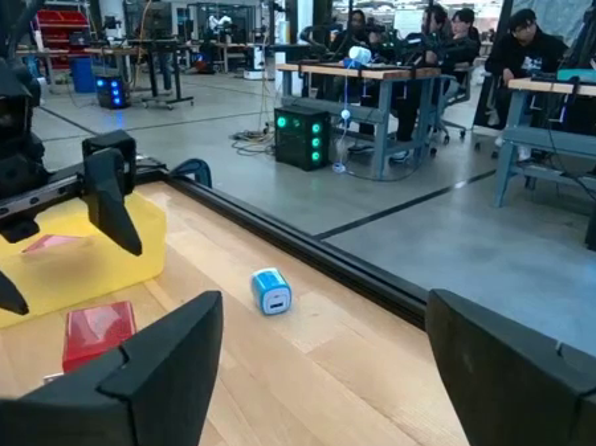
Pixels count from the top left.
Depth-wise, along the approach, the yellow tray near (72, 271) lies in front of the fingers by eleven inches.
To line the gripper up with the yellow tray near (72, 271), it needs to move eight inches to the left.
